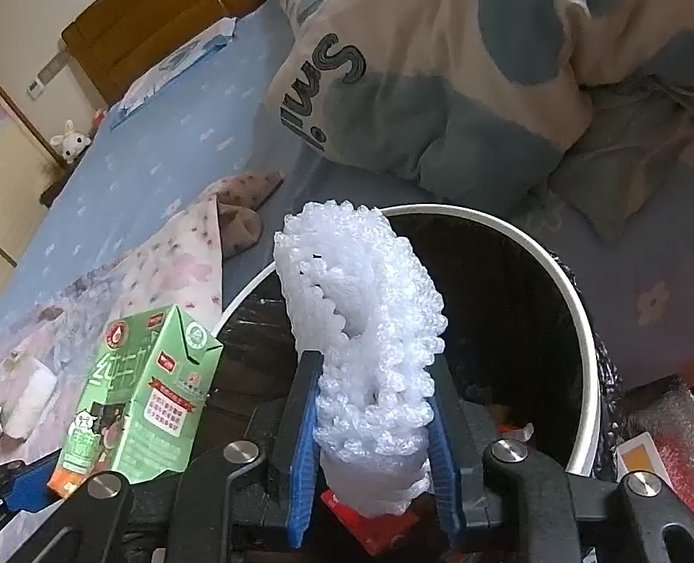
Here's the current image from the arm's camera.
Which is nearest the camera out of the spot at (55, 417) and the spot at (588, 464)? the spot at (588, 464)
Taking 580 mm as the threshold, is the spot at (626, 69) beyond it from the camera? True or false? false
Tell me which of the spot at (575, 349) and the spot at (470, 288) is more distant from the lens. the spot at (470, 288)
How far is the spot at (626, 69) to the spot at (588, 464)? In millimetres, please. roughly 267 mm
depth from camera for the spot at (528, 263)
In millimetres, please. roughly 182 mm
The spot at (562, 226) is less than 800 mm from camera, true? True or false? true
